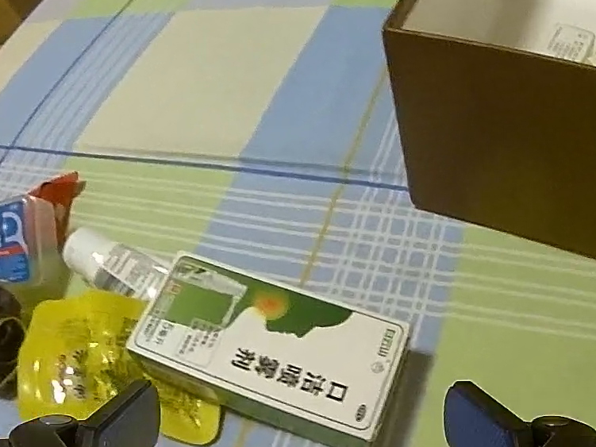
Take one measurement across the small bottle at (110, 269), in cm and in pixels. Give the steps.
True size ≈ 2.8 cm
Endpoints: (102, 289), (122, 244)
Size in the image = sqrt((122 - 102)^2 + (289 - 244)^2) = 49 px
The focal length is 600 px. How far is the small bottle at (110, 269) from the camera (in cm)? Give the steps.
Distance from the camera = focal length * true size / size in the image = 600 * 2.8 / 49 = 34.3 cm
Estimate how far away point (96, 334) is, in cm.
28.8
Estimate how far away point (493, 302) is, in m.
0.280
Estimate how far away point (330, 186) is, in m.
0.346
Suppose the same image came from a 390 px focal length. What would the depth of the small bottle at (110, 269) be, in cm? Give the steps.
Distance from the camera = focal length * true size / size in the image = 390 * 2.8 / 49 = 22.3 cm
